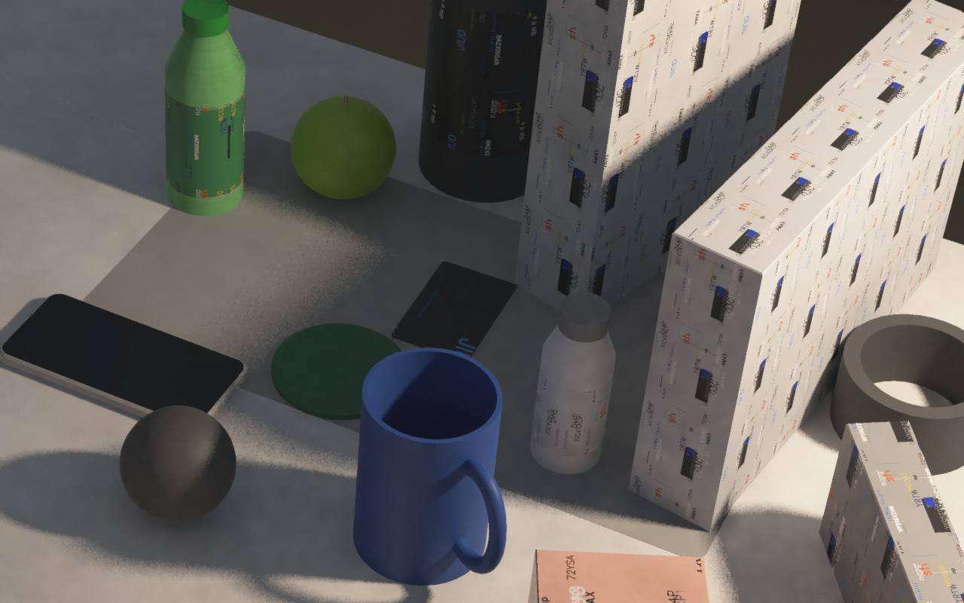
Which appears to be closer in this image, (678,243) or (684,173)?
(678,243)

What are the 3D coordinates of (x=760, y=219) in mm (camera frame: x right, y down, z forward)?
(153, -45, 1279)

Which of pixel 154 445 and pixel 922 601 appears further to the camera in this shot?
pixel 154 445

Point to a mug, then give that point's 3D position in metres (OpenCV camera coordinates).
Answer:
[425, 479], at (-0.031, 0.097, 1.266)

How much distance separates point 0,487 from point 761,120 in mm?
559

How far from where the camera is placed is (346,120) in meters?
1.547

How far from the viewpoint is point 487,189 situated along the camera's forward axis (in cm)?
158.9

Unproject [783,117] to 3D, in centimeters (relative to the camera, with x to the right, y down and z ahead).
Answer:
(38.9, -23.8, 299.3)

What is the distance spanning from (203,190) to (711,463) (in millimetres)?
414

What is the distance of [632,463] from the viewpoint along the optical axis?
1.410m

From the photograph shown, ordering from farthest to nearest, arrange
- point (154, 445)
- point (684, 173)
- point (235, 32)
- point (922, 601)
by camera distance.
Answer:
point (235, 32) > point (684, 173) > point (154, 445) > point (922, 601)

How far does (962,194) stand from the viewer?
2897 millimetres

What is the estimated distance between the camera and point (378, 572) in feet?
4.345

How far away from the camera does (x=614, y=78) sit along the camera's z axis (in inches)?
54.33

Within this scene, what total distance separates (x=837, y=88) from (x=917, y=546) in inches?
11.50

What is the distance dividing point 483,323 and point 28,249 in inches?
11.93

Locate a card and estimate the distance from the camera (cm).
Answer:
[454, 310], 150.5 cm

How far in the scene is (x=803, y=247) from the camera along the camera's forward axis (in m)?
1.287

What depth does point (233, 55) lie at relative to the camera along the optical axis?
1499 mm
